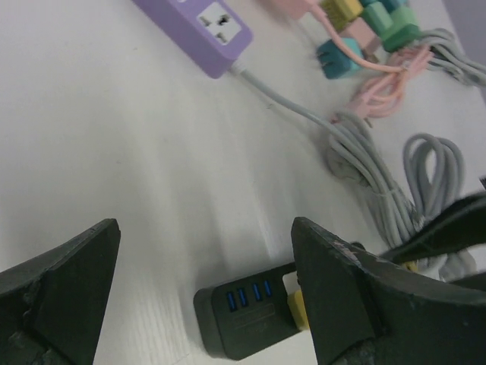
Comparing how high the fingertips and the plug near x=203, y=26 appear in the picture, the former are lower.
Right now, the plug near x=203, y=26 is 20 centimeters from the gripper tips.
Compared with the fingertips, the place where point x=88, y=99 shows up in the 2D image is higher.
